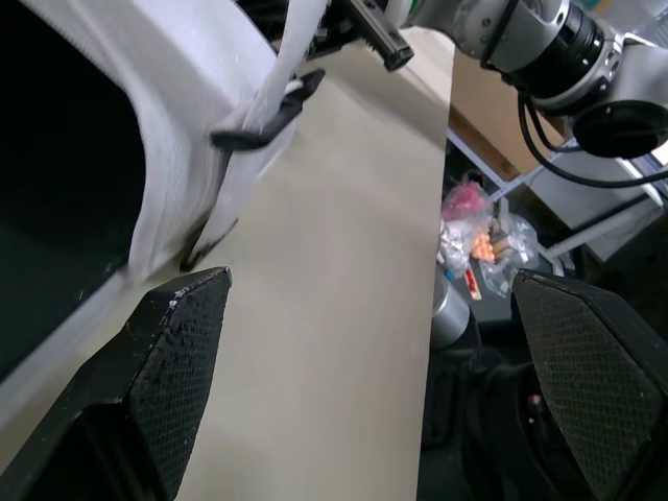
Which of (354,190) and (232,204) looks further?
(354,190)

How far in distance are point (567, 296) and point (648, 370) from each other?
0.022m

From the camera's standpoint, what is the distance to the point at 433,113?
0.336 meters

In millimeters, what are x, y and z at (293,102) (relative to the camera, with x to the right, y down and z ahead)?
(-14, -49, 138)

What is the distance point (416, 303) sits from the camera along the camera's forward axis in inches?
8.25

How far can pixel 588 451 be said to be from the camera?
0.235ft

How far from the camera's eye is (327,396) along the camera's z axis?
152 millimetres

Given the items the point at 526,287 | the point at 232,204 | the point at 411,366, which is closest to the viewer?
the point at 526,287

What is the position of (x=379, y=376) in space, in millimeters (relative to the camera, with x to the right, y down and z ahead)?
(18, 53, 172)

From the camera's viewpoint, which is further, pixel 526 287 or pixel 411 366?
pixel 411 366

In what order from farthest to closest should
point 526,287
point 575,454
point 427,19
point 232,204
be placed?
point 427,19 > point 232,204 > point 526,287 > point 575,454

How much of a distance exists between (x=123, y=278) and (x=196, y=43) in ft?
0.228

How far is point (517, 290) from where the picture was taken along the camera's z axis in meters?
0.102

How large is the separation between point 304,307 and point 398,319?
0.172 ft

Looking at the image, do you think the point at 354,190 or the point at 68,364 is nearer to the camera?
the point at 68,364

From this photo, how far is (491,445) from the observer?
262 mm

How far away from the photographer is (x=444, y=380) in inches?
12.21

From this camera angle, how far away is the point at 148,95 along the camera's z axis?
0.334 ft

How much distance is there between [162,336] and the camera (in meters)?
0.065

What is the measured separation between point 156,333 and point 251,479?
79 mm

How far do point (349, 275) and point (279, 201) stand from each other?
4.6 centimetres

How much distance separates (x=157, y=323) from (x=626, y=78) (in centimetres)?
33.1

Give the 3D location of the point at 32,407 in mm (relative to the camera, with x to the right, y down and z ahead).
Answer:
(-74, 38, 98)
